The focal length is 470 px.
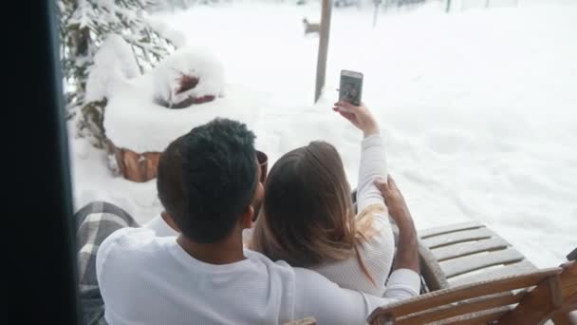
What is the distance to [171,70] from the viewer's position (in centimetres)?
263

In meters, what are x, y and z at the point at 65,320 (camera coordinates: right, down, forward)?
(-0.16, 0.11, 0.34)

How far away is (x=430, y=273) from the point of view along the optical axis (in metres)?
1.14

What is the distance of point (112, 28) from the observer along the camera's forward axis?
2857 mm

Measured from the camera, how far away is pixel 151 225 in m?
1.15

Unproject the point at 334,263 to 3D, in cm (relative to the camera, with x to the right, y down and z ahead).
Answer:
(9, 20, 96)

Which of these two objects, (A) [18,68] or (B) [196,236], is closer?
(A) [18,68]

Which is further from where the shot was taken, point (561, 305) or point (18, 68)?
point (561, 305)

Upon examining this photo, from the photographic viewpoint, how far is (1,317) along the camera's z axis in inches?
12.5

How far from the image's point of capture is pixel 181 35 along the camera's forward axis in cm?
312

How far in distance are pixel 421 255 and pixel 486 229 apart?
74cm

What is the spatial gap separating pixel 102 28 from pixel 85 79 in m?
0.35

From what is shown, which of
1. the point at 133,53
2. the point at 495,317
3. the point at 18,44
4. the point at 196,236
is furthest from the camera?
the point at 133,53

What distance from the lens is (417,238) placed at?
114cm

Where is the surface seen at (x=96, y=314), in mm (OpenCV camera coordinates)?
(-497, 391, 1222)

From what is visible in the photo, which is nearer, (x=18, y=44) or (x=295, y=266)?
(x=18, y=44)

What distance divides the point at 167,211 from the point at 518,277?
676mm

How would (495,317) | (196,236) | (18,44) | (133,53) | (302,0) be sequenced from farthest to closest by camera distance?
(302,0) > (133,53) > (495,317) > (196,236) > (18,44)

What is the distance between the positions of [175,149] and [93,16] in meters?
2.31

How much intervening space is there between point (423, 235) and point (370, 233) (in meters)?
0.78

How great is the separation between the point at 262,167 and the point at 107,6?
85.6 inches

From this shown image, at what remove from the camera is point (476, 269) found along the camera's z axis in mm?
1554

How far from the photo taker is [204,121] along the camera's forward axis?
8.43 feet
